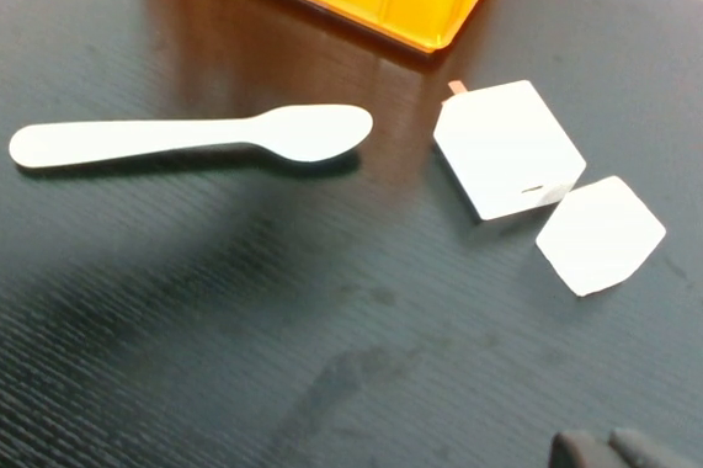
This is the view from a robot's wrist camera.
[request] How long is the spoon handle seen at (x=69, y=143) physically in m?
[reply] My estimate is 0.105 m.
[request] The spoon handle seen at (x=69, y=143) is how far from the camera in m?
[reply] 0.332 m, roughly.
